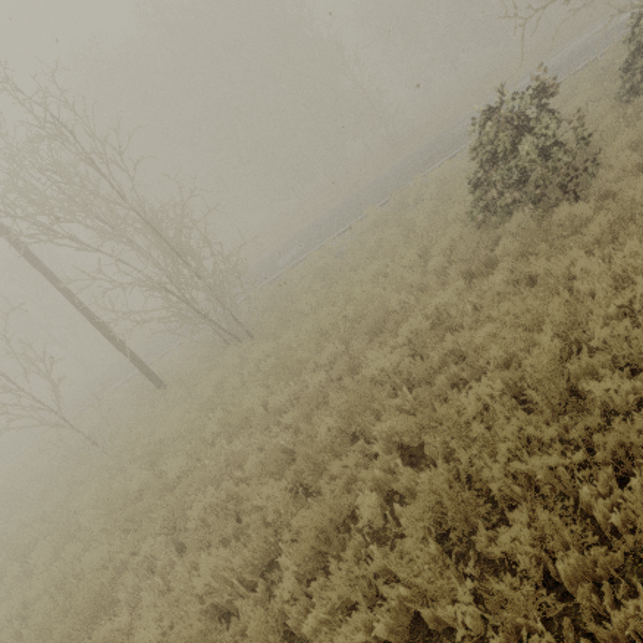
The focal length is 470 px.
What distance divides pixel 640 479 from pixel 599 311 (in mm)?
2367

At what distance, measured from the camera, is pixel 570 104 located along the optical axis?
1259cm

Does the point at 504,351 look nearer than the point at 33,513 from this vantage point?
Yes

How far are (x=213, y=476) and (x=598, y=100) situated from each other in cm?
1369

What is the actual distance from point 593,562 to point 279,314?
11.1 metres

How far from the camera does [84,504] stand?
38.3ft

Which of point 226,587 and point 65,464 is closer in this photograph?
point 226,587

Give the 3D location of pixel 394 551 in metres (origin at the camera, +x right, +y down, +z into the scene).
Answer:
(0.76, 2.36, 4.75)

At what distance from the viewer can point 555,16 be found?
3399cm

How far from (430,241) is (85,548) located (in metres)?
10.2

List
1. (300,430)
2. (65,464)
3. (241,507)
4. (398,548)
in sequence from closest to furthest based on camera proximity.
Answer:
(398,548)
(241,507)
(300,430)
(65,464)

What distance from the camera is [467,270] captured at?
898 centimetres

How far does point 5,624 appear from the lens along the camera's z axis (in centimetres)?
922

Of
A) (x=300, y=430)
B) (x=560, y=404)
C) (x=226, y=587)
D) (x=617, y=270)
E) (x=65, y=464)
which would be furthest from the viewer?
(x=65, y=464)

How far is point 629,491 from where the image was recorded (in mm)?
3592

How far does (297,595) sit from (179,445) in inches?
246

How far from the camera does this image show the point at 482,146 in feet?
28.1

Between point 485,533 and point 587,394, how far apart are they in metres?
1.91

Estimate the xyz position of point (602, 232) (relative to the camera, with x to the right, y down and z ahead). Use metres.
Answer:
(4.32, -1.36, 6.77)

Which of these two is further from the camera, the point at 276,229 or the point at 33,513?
the point at 276,229
